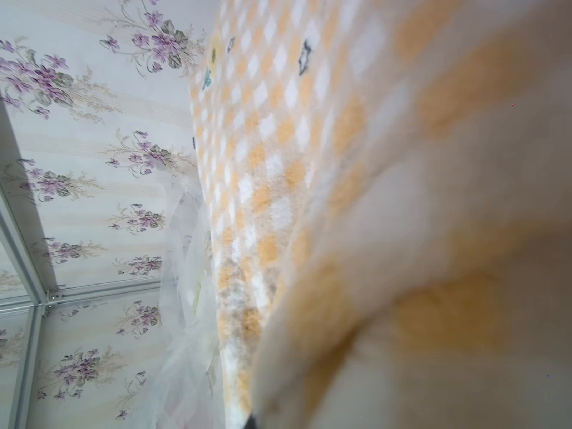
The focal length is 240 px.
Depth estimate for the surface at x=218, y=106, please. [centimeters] 22.1 centimeters
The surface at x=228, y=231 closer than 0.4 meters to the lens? yes
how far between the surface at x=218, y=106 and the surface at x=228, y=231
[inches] 4.7 inches
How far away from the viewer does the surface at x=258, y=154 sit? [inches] 6.1 inches
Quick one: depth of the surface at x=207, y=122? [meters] 0.236 meters
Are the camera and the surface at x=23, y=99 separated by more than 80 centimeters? no
